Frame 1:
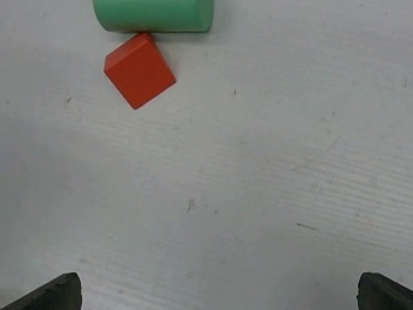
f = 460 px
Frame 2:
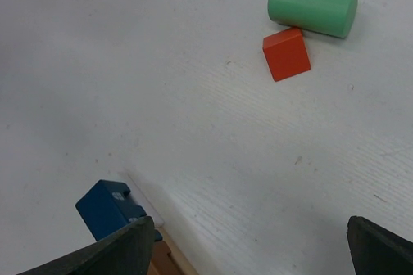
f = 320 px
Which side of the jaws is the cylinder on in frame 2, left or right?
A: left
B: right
B: right
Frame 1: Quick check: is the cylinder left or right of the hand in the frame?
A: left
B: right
A: left
